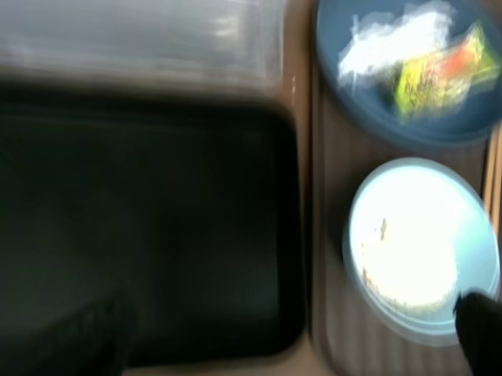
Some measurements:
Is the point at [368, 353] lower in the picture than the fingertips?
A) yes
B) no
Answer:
A
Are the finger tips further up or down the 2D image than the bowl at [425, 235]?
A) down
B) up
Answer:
A
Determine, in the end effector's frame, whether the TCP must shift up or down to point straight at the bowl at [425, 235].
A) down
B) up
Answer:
A
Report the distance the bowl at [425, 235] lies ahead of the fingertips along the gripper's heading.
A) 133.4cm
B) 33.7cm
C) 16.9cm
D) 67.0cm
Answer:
C
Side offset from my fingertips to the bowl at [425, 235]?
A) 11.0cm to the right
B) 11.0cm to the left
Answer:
A
